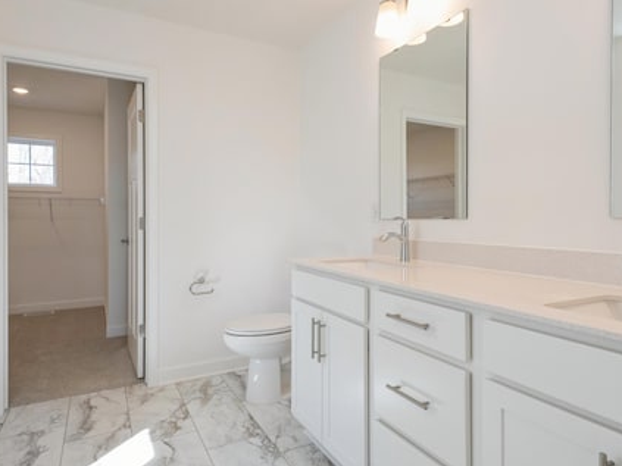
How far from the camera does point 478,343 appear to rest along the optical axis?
1.08m

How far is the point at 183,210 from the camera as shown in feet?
8.96

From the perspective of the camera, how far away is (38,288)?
15.6 feet

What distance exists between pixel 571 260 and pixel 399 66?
1.28 m

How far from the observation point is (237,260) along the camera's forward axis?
9.64 feet

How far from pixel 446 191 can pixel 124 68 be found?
206cm

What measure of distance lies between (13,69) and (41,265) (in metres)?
2.30

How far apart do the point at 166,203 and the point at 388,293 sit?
1.79m

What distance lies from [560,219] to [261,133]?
209 cm

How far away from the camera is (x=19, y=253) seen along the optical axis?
4.64 meters

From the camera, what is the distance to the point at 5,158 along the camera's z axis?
2243 millimetres

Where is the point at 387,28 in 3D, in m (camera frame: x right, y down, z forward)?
(0.38, -1.02, 2.01)

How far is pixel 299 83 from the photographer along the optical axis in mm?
3097

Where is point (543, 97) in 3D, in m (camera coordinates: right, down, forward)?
(0.83, -0.49, 1.46)

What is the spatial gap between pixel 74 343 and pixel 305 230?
230 cm

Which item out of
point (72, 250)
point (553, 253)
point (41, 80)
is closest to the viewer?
point (553, 253)

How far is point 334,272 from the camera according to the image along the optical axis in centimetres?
169

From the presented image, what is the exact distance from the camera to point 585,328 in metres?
0.82

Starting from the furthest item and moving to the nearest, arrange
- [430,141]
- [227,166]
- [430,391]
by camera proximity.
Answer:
[227,166], [430,141], [430,391]

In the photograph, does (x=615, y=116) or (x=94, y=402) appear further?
(x=94, y=402)

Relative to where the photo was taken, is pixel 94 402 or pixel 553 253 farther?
pixel 94 402

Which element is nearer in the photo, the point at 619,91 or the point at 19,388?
the point at 619,91

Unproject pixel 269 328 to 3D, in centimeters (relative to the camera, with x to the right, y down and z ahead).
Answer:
(-24, 54, 236)
